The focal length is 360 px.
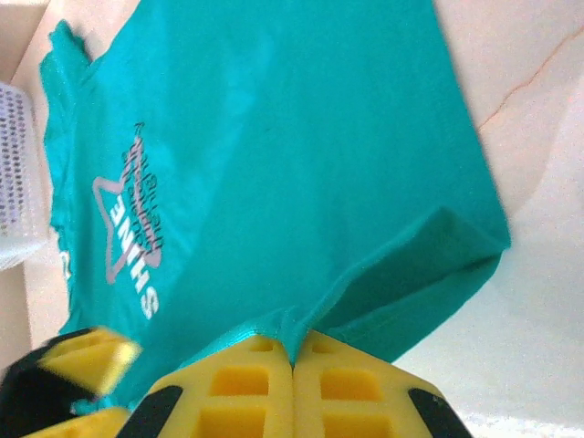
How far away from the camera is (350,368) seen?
0.07 metres

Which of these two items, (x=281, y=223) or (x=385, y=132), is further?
(x=281, y=223)

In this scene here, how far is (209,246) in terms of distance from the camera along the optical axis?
0.971 feet

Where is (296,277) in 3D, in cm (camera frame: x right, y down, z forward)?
(0.4, 3.8, 23.5)

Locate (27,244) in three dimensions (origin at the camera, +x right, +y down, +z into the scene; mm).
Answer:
(-409, 39, 553)

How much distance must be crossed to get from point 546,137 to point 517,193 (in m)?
0.03

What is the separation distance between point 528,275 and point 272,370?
134mm

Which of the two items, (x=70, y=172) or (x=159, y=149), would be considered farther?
(x=70, y=172)

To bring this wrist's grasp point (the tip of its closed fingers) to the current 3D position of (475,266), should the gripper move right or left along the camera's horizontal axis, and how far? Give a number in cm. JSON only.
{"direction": "right", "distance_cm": 7.9}

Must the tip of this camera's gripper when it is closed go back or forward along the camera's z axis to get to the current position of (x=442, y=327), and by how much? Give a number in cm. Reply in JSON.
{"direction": "forward", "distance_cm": 8.3}

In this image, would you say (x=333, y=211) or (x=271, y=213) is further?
(x=271, y=213)

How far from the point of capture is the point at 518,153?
15.3 cm

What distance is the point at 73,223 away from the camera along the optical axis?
486 mm

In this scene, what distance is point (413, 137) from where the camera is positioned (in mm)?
181

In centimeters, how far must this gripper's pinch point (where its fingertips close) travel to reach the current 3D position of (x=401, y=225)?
11.4

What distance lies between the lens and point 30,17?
0.57 metres

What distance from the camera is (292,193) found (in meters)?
0.23

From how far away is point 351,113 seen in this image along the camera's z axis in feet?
0.67

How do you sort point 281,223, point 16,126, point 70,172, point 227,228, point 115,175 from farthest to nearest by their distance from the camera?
point 16,126 → point 70,172 → point 115,175 → point 227,228 → point 281,223

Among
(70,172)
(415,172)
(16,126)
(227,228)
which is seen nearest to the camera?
(415,172)

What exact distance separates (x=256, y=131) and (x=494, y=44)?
150mm

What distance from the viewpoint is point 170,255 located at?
1.104ft

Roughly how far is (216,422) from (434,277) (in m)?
0.11

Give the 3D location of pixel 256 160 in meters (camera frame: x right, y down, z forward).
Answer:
(-0.024, -0.042, 0.255)

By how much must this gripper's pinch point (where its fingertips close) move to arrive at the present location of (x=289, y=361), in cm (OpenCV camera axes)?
(-0.1, -0.5, -2.1)

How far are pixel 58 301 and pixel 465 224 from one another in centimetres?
61.4

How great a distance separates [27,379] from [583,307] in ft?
1.11
